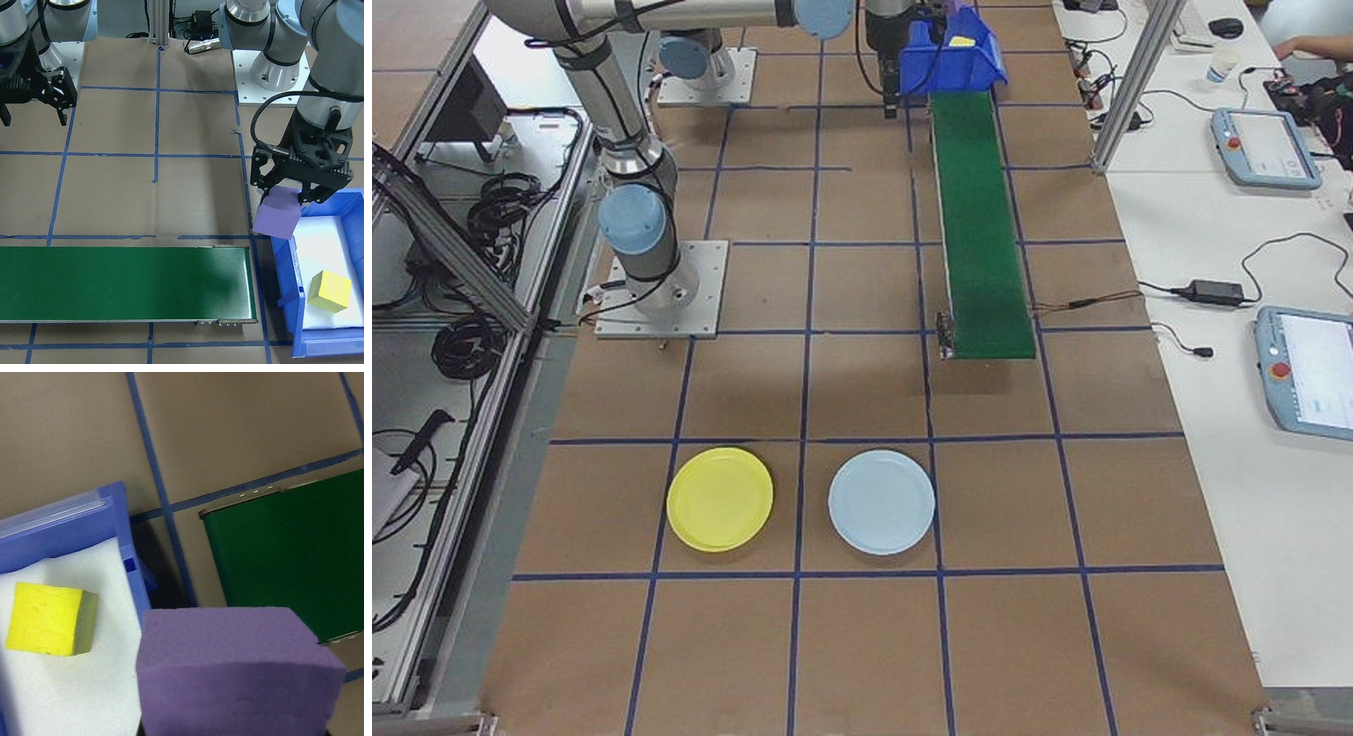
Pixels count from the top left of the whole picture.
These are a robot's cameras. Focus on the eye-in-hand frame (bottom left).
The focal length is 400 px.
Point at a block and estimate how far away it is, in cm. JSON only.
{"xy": [240, 692], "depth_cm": 11.7}
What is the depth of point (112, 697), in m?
0.408
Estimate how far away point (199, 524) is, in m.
0.458
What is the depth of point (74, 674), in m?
0.412
